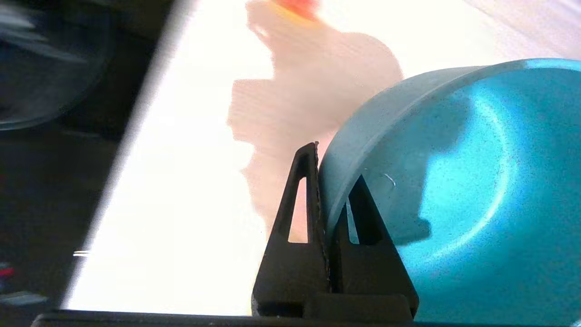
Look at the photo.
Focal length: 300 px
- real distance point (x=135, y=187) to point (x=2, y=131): 11.4 cm.
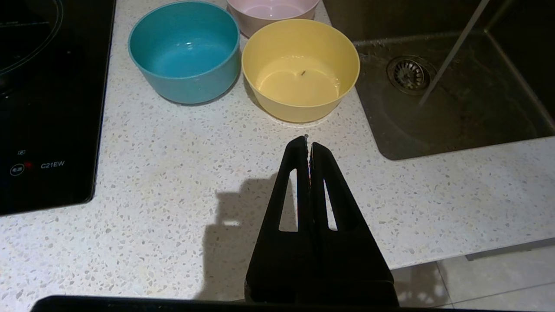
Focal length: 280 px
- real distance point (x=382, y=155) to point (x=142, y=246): 25.2 cm.
